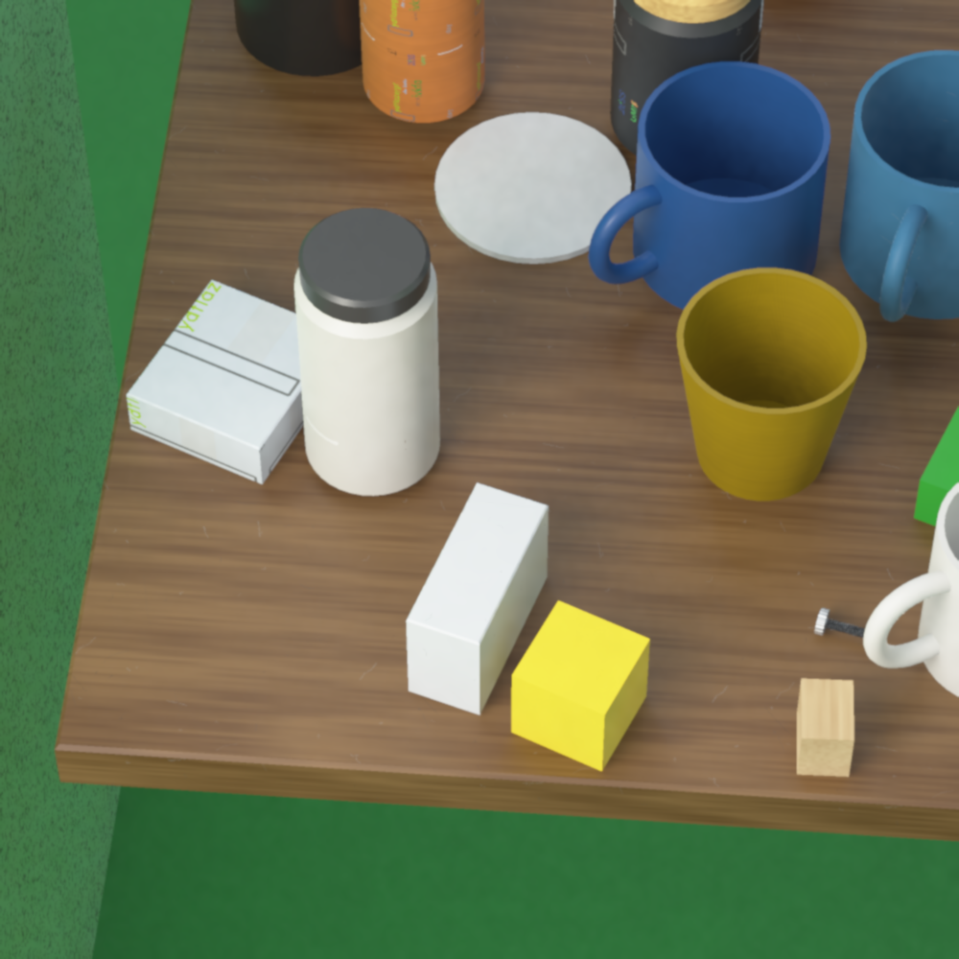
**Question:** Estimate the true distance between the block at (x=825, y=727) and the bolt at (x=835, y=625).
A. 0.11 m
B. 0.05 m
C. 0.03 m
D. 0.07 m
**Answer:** D.

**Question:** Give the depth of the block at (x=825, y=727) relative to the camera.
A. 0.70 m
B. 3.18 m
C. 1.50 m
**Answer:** C.

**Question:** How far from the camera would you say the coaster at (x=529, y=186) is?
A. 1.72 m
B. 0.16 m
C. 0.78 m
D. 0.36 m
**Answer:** A.

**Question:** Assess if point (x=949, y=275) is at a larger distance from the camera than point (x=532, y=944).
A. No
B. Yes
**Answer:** A.

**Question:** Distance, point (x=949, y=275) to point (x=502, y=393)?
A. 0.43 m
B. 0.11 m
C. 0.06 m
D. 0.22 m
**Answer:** D.

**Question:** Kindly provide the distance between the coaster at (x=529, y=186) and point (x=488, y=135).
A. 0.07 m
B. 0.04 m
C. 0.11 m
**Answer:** B.

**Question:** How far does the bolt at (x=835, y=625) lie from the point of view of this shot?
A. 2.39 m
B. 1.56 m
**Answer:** B.

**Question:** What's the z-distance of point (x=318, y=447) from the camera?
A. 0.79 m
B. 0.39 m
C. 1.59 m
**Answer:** C.

